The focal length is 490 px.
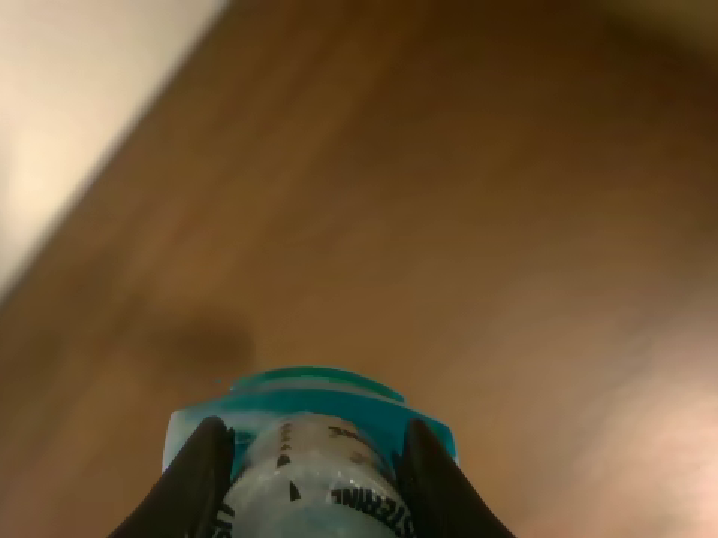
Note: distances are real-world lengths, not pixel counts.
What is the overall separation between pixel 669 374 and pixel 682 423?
32 mm

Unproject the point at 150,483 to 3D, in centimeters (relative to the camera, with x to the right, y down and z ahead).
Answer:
(-15.3, 15.8, 34.3)

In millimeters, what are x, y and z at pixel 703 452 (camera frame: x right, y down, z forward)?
(219, 117, 330)

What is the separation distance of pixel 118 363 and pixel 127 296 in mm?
53

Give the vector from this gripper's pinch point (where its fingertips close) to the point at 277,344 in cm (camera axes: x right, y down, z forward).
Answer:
(-5.2, 2.1, 26.2)

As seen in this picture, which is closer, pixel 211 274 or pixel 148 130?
pixel 211 274

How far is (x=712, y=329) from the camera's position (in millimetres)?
343

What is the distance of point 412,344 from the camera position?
35.2cm

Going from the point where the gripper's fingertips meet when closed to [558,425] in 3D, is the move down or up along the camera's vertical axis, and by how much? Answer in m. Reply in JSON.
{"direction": "down", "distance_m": 0.070}

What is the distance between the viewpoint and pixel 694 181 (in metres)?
0.36

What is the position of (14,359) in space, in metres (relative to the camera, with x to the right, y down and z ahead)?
(-0.279, 0.073, 0.366)

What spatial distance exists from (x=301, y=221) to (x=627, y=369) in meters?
0.25

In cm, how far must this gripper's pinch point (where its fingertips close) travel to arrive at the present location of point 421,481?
3.0

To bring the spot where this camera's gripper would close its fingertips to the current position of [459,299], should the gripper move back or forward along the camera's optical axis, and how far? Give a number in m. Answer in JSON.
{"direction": "forward", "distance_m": 0.261}

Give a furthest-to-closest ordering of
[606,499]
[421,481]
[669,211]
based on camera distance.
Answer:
[669,211]
[606,499]
[421,481]

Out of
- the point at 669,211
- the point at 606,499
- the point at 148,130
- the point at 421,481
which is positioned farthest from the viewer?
the point at 148,130

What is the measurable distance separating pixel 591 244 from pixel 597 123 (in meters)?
0.09

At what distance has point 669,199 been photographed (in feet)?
1.18

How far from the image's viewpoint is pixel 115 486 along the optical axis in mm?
343

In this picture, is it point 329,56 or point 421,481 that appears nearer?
point 421,481

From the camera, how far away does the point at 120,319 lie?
367 millimetres

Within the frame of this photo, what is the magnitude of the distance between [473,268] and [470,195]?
55 mm

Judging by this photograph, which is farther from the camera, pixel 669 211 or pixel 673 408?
pixel 669 211

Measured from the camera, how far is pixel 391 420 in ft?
0.33

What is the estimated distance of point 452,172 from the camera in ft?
1.23

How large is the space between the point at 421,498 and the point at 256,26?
16.83 inches

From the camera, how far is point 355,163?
0.38 m
